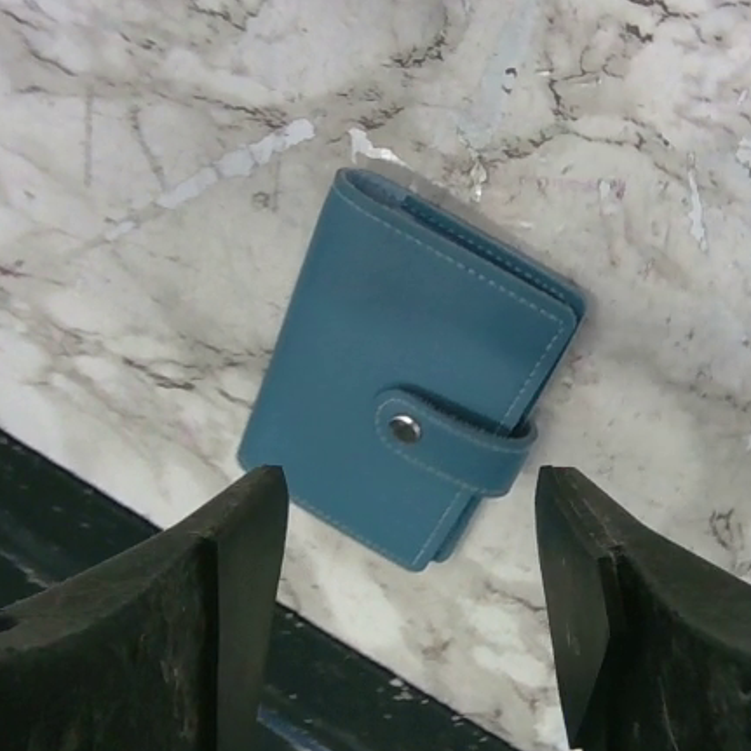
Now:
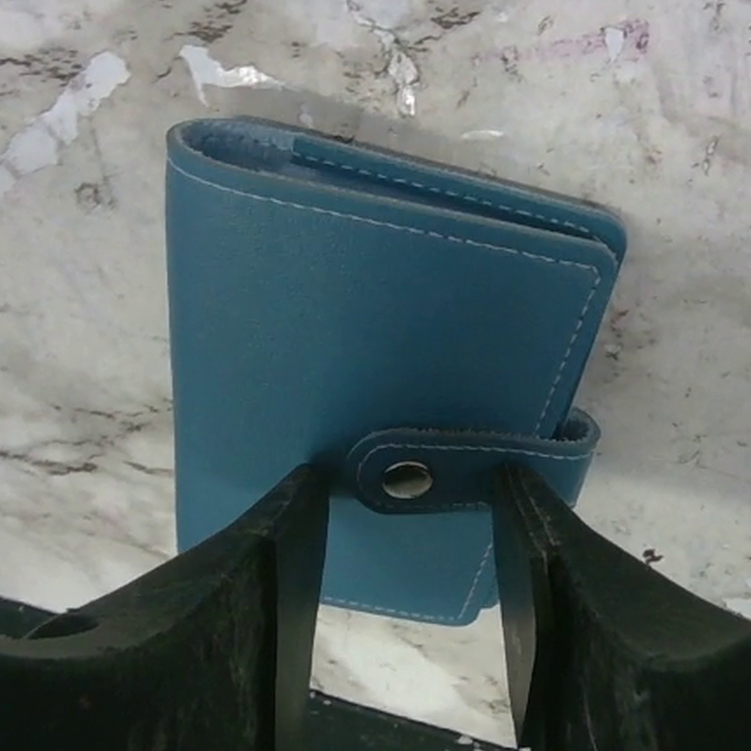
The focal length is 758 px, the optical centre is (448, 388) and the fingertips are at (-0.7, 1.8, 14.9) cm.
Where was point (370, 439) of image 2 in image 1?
[387, 393]
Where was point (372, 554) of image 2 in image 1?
[369, 485]
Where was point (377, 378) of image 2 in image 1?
[412, 358]
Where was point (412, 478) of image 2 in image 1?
[407, 429]
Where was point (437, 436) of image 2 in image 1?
[440, 406]
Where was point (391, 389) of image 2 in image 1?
[419, 367]
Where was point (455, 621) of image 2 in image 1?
[411, 566]
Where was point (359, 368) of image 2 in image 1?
[403, 348]
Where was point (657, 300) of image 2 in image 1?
[602, 353]
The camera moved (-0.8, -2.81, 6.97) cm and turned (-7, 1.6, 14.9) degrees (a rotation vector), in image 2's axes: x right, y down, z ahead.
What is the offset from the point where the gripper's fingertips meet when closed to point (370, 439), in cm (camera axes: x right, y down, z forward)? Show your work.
Match in image 1: (387, 393)
Lens distortion: small
Without the rotation = (387, 393) rotated by (7, -1.6, -14.9) degrees = (357, 319)
Parallax in y = 319 - 439 = -120 px
Pixels from centre = 319 - 388 = -69 px
Depth = (focal length * move down - pixels from centre * move ahead) / parallax = (758 * (-2.81) - (-69) * 6.97) / (-120) = (-2129.98 - (-480.93)) / (-120) = -1649.05 / (-120) = 13.7 cm
Right of the camera = (x - centre x) * depth / focal length = (370 - 448) * 13.7 / 758 = -1.4 cm
Down from the camera = (y - centre y) * depth / focal length = (439 - 388) * 13.7 / 758 = 0.9 cm
From the fingertips = (right, down, depth) - fingertips = (-1.4, 0.9, 13.7) - (-0.7, 1.8, 14.9) = (-0.7, -0.9, -1.2) cm
Between the fingers? maybe
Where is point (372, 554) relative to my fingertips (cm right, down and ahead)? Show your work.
Match in image 1: (369, 485)
Lens distortion: small
Without the rotation = (369, 485) rotated by (7, -1.6, -14.9) degrees = (364, 413)
Parallax in y = 413 - 554 = -141 px
Pixels from centre = 413 - 388 = 25 px
Depth = (focal length * move down - pixels from centre * move ahead) / parallax = (758 * (-2.81) - 25 * 6.97) / (-141) = (-2129.98 - 174.25) / (-141) = -2304.23 / (-141) = 16.3 cm
Right of the camera = (x - centre x) * depth / focal length = (372 - 448) * 16.3 / 758 = -1.6 cm
Down from the camera = (y - centre y) * depth / focal length = (554 - 388) * 16.3 / 758 = 3.6 cm
From the fingertips = (right, down, depth) - fingertips = (-1.6, 3.6, 16.3) - (-0.7, 1.8, 14.9) = (-0.9, 1.8, 1.4) cm
Between the fingers? no
